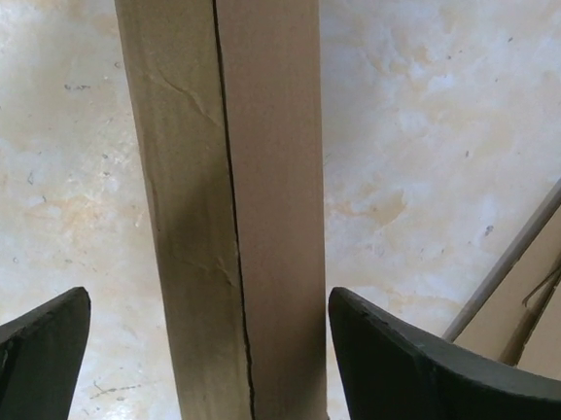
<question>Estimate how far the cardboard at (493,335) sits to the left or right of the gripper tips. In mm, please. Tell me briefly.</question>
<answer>Probably 159mm to the right.</answer>
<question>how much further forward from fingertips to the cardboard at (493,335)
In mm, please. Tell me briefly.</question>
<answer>Estimated 29mm.</answer>
